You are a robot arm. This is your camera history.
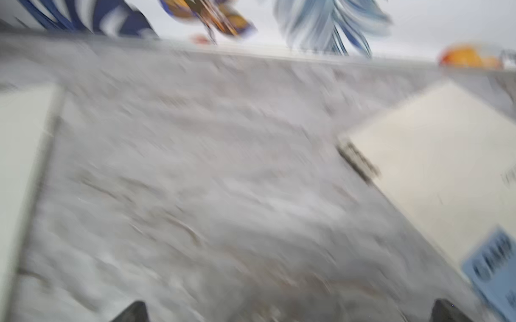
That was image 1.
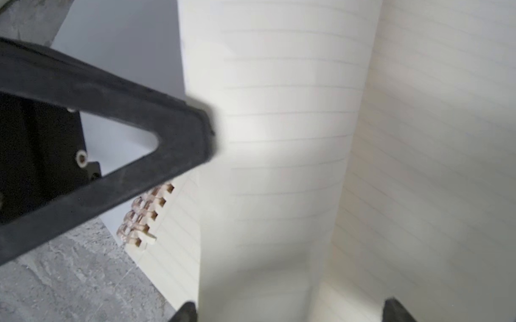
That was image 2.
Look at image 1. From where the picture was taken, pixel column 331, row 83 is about 35.0 centimetres away.
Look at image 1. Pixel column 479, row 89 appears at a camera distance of 33.9 centimetres.
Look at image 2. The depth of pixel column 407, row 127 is 13.5 centimetres.
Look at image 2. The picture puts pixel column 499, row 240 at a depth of 11.4 centimetres.
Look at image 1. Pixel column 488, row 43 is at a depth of 38.4 centimetres.
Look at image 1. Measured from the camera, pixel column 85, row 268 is 22.7 centimetres away.
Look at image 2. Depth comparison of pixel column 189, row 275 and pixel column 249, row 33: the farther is pixel column 189, row 275.
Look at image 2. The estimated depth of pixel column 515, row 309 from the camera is 10.8 centimetres.
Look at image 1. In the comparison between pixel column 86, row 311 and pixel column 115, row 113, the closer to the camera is pixel column 86, row 311.
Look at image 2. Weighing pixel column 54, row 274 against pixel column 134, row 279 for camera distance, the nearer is pixel column 134, row 279.
